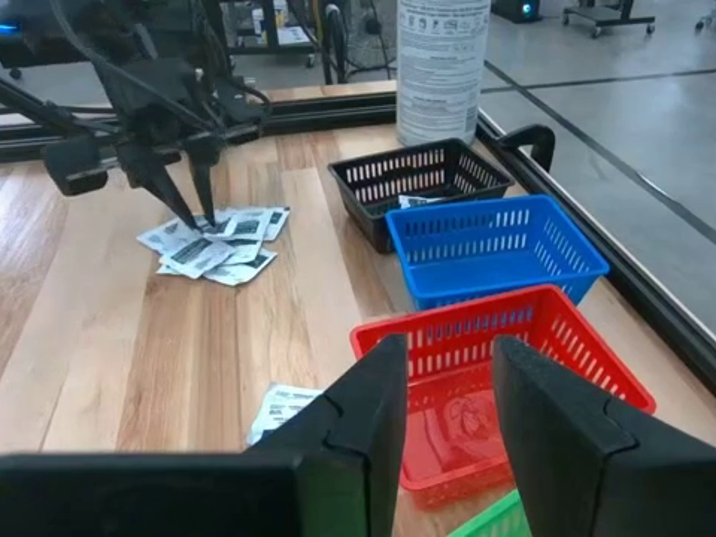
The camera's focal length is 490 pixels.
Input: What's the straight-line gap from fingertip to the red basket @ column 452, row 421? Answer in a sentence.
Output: The red basket @ column 452, row 421 is 228 millimeters away.
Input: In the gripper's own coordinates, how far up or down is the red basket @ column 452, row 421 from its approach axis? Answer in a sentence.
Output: It's 152 millimeters down.
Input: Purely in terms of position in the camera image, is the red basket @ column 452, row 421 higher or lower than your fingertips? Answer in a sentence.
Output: In the camera image, the red basket @ column 452, row 421 appears lower than the fingertips.
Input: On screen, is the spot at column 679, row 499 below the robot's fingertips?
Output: Yes.
